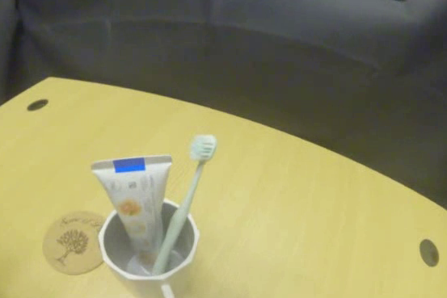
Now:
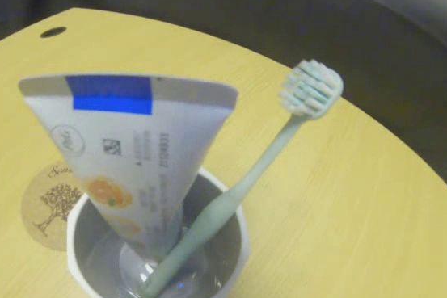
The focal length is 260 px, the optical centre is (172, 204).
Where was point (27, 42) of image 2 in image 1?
[16, 115]
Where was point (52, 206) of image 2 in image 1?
[66, 245]
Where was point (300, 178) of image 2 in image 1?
[242, 201]
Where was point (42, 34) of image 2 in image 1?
[28, 107]
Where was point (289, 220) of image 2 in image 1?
[238, 231]
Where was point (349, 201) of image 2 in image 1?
[287, 209]
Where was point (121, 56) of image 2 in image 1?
[97, 128]
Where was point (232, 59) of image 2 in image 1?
[182, 118]
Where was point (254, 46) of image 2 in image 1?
[200, 101]
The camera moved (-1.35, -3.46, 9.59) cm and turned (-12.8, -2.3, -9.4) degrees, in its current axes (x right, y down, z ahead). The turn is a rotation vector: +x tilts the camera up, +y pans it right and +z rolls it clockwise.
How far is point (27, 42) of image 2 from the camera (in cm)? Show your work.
In image 1: (16, 115)
Lens distortion: too large to triangulate
Estimated depth ≈ 37.1 cm
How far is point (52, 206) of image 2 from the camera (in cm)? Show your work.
In image 1: (66, 245)
Lens distortion: too large to triangulate
Estimated depth ≈ 22.6 cm
